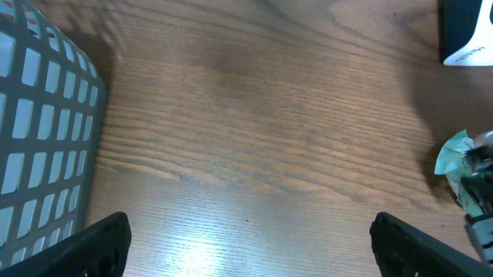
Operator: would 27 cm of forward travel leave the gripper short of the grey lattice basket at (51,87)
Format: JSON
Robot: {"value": false}
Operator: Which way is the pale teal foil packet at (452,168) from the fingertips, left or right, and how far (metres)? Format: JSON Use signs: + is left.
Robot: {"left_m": -0.250}
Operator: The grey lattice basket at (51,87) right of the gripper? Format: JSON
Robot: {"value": false}
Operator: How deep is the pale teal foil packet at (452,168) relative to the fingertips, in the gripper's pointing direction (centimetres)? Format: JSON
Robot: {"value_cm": 18.6}
